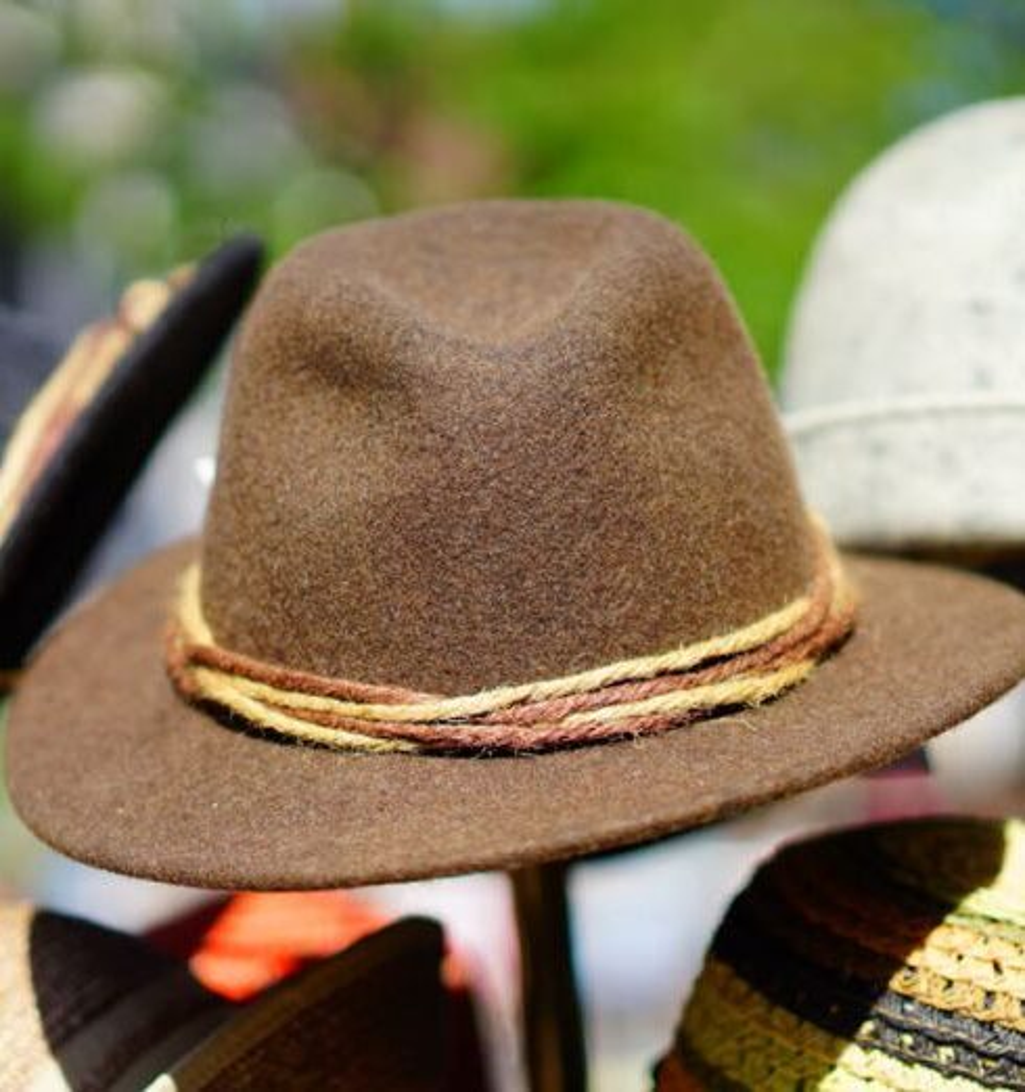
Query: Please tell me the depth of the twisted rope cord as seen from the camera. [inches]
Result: 24.7 inches
